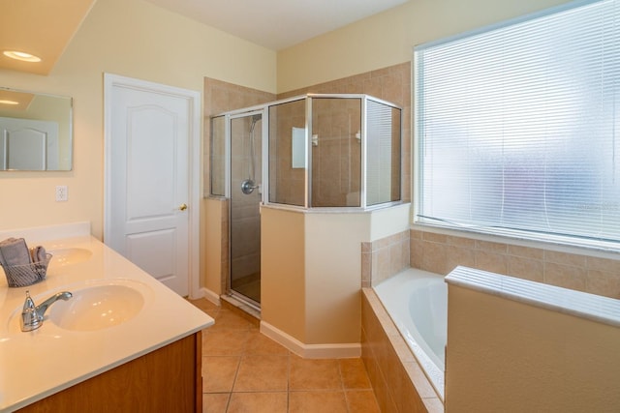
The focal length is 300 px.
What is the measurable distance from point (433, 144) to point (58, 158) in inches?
110

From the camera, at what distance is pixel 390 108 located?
8.00ft

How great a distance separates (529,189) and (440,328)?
1118mm

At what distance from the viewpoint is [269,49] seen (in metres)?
3.47

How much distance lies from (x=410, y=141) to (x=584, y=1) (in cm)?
127

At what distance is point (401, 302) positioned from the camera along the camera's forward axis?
1.96 m

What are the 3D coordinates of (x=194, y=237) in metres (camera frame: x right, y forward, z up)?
(-1.13, 2.95, -0.30)

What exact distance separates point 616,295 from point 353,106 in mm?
1925

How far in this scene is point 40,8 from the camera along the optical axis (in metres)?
1.17

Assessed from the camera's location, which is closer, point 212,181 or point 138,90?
point 138,90

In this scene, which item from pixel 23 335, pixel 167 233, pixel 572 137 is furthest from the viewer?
pixel 167 233

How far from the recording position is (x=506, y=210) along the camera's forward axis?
2105 mm

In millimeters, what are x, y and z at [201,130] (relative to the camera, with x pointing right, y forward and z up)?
(-1058, 2947, 750)

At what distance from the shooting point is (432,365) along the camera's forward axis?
1.33 m

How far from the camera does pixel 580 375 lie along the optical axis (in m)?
0.61

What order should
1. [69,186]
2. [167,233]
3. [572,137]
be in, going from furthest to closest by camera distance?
[167,233] → [69,186] → [572,137]

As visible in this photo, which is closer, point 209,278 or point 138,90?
point 138,90

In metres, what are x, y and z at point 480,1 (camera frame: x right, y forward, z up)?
(1.20, 2.13, 1.45)

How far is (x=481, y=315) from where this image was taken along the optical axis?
0.75 metres

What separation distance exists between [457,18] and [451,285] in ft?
7.49

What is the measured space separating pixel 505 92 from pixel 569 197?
31.4 inches

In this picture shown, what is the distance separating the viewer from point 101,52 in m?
2.30

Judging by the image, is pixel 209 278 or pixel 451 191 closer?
pixel 451 191
